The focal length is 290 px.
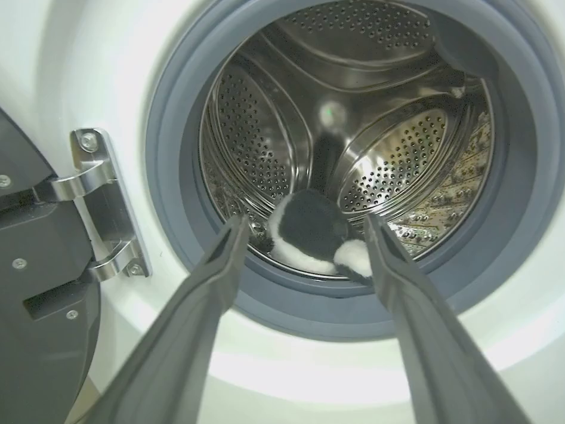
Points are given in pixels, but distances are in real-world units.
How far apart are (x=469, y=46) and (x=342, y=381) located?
0.363 m

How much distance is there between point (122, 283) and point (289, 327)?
17.4 cm

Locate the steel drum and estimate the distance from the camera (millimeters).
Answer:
[351, 117], 587 millimeters

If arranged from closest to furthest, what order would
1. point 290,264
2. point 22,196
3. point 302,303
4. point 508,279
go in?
point 22,196 → point 508,279 → point 302,303 → point 290,264

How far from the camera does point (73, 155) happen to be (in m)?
0.243

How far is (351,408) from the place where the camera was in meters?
0.340

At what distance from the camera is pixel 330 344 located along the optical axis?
32.4 centimetres

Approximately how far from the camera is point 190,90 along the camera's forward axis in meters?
0.212

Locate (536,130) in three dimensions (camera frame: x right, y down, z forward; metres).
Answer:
(0.183, -0.059, 0.187)

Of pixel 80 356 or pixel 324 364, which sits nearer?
pixel 80 356

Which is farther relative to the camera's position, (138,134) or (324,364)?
(324,364)

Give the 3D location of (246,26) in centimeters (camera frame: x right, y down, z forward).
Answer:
(-2.4, -12.0, 18.7)

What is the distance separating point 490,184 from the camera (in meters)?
0.263

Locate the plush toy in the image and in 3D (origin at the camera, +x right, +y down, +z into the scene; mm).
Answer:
[308,225], at (37, 20, 435)

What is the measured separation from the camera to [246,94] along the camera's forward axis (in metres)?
0.589

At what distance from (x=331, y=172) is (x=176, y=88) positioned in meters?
0.470

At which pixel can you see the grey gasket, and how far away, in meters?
(536, 147), 0.195 meters

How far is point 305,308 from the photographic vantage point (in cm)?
33.0

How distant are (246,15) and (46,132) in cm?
17.0

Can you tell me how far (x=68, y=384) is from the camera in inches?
10.19
